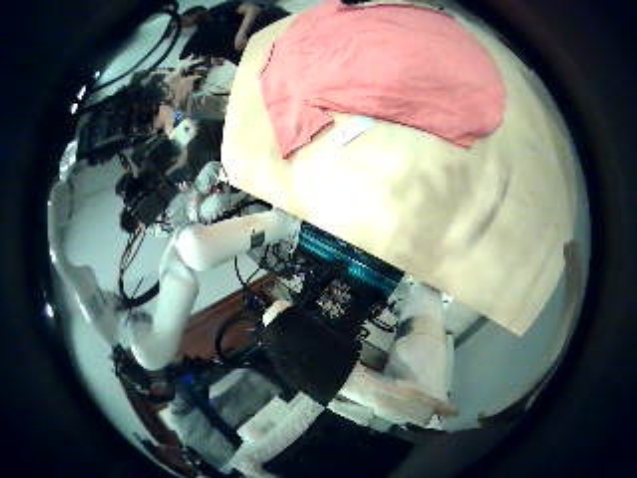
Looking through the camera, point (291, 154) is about 359 millimeters away.
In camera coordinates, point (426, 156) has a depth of 198 millimeters.
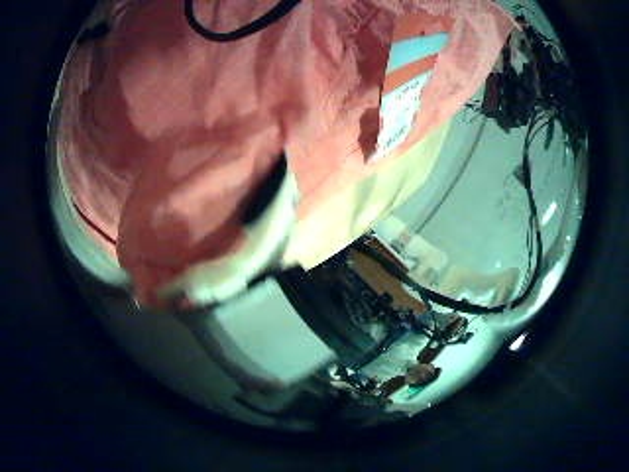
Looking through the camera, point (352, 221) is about 290 millimeters away.
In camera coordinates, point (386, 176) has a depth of 268 millimeters.
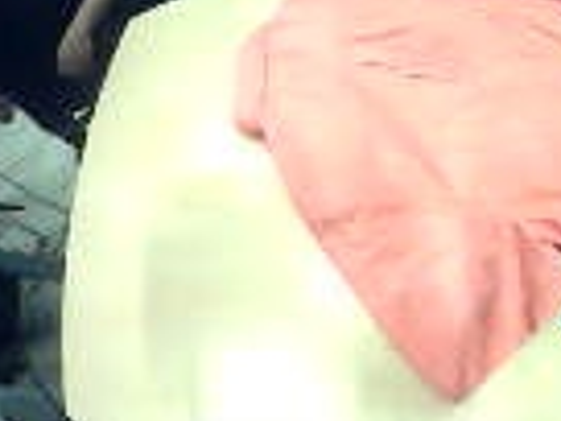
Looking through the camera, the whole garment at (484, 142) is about 264 millimeters away.
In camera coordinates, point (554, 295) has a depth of 193 millimeters.
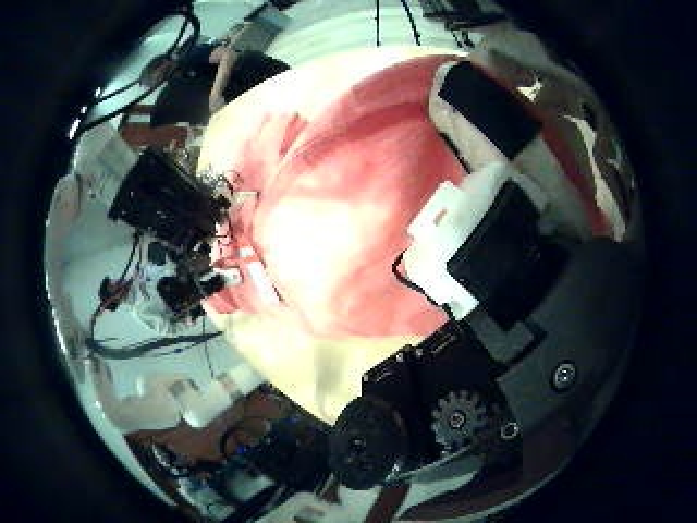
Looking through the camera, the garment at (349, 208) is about 184 millimeters away.
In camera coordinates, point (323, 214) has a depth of 196 millimeters.
